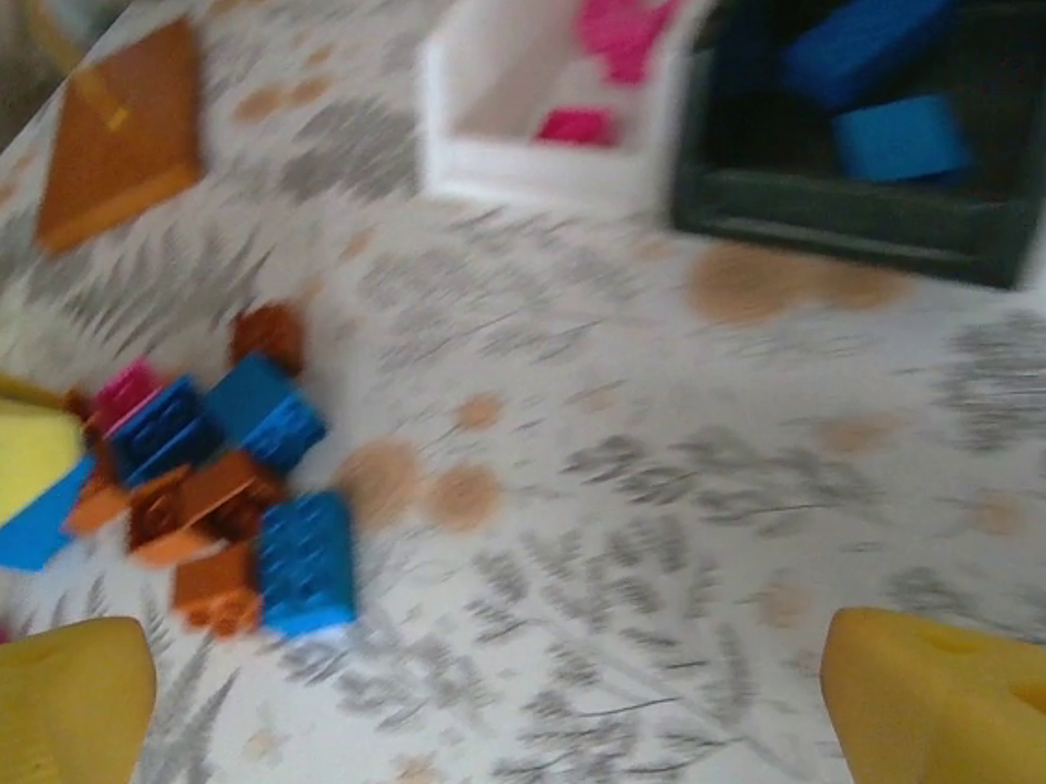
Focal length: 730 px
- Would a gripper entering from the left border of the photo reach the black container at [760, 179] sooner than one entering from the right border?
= no
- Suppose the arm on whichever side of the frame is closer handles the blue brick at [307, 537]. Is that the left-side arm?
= yes
